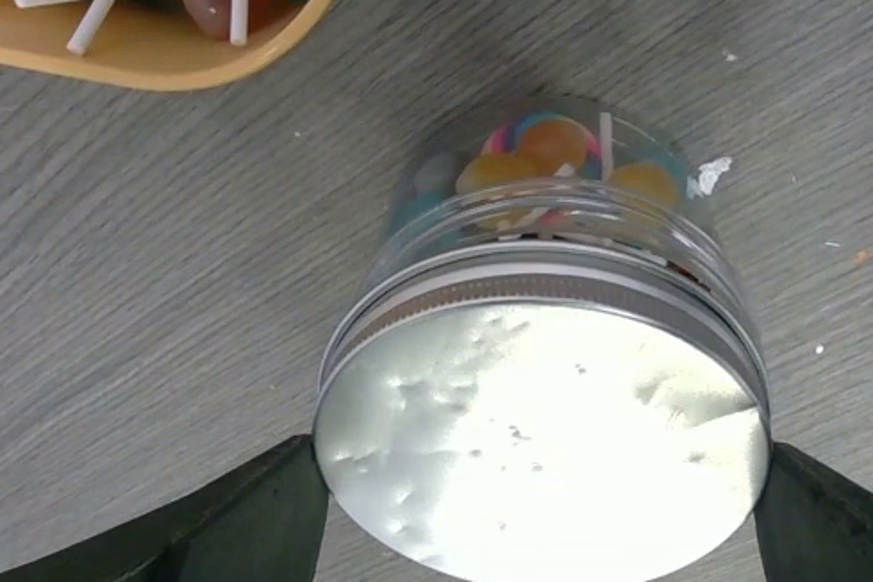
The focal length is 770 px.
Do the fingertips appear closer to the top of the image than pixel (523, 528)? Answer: yes
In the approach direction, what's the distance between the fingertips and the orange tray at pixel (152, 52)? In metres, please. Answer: 0.042 m
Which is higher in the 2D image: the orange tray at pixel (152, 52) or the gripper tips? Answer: the orange tray at pixel (152, 52)
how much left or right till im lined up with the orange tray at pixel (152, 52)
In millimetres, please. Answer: 65 mm to the left
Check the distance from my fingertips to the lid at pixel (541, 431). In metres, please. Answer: 0.018 m
